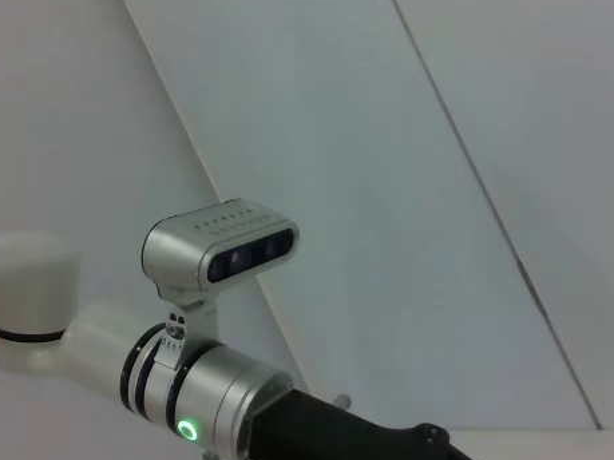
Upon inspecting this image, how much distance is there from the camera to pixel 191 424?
470 mm

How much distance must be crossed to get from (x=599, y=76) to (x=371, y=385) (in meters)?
0.469

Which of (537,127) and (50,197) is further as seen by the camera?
(50,197)

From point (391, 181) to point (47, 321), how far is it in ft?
1.160

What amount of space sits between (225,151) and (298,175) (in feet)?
0.449

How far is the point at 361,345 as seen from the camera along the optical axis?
901 millimetres

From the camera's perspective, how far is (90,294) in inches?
37.01

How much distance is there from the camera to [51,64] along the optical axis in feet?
3.178

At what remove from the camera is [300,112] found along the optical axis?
82.5cm

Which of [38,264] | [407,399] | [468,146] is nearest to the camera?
[38,264]

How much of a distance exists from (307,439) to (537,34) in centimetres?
33.4

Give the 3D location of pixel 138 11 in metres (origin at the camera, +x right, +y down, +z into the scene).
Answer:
(-0.208, -0.270, 1.012)

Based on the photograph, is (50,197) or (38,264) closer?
(38,264)

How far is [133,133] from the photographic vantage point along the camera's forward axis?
1004mm

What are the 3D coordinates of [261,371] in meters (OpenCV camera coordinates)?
(-0.027, 0.084, 0.476)

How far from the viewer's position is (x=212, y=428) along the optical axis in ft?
1.517

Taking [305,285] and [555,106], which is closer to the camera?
[555,106]

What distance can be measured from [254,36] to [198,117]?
0.583 feet

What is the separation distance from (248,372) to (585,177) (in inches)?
11.69

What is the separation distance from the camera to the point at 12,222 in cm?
90.9

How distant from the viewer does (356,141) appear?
77.4 centimetres

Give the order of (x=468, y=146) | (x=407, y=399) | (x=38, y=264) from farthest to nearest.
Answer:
(x=407, y=399) → (x=468, y=146) → (x=38, y=264)

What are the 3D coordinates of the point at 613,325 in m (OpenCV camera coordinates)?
(0.238, 0.075, 0.637)
